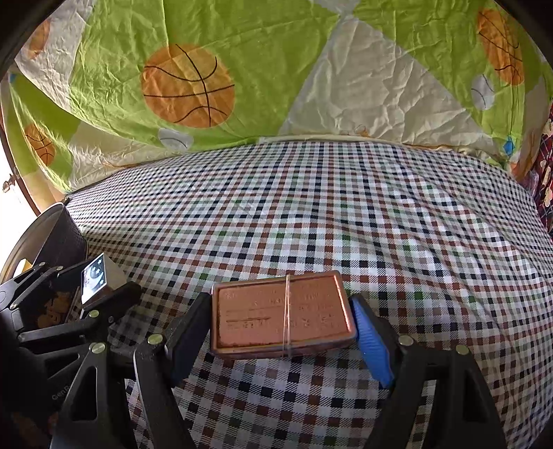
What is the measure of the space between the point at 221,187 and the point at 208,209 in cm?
4.2

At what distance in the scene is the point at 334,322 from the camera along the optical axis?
3.71 inches

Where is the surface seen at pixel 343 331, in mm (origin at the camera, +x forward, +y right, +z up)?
(91, 32, -51)

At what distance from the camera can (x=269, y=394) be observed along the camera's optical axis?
0.09 m

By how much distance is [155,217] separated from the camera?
0.774ft

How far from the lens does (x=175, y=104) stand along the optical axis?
0.902 feet

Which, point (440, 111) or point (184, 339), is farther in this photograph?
point (440, 111)

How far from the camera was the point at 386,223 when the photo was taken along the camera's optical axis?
0.18 metres

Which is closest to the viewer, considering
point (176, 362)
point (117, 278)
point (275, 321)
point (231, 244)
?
point (176, 362)

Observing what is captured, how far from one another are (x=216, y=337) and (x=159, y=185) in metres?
0.28

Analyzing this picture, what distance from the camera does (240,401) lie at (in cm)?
9.1

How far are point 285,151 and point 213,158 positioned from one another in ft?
0.38

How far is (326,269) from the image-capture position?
154 mm

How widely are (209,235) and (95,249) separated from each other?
180mm

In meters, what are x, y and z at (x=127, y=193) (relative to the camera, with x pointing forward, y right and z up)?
(0.309, -0.260, 0.059)

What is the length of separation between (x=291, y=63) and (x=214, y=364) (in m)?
0.34

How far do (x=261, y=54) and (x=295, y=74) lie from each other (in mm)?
56

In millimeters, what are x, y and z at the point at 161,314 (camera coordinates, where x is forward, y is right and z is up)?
(139, -90, -69)

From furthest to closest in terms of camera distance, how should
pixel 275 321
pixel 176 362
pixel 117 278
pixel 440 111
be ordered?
pixel 440 111, pixel 117 278, pixel 275 321, pixel 176 362

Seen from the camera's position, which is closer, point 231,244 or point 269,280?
point 269,280

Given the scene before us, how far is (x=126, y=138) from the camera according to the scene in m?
0.33

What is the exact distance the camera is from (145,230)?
0.22m

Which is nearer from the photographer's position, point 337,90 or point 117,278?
point 117,278
